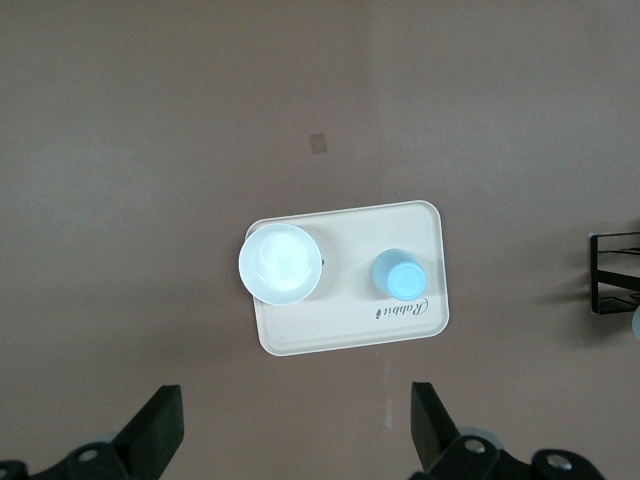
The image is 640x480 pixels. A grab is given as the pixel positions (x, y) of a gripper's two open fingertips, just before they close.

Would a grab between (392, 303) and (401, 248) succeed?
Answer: Yes

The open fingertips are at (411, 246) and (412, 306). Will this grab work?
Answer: Yes

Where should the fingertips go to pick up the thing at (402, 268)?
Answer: [[381, 298], [415, 252]]

